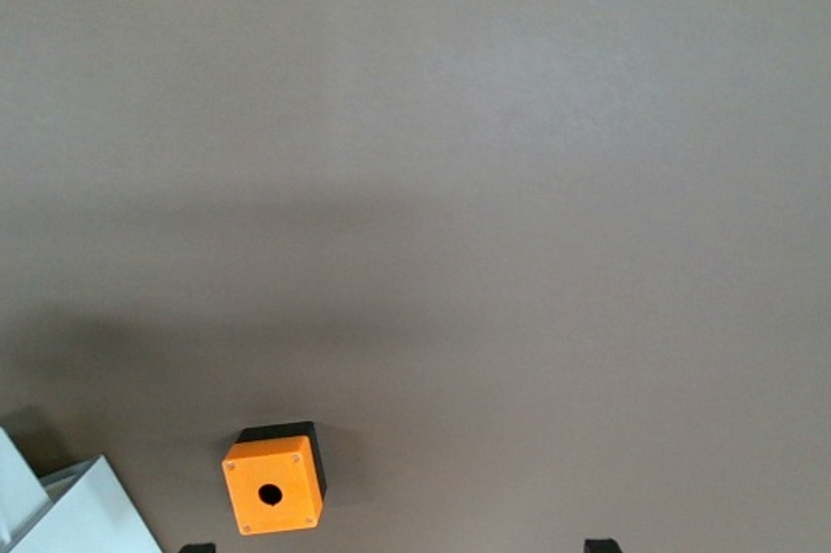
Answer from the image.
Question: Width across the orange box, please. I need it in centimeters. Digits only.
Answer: 8.4

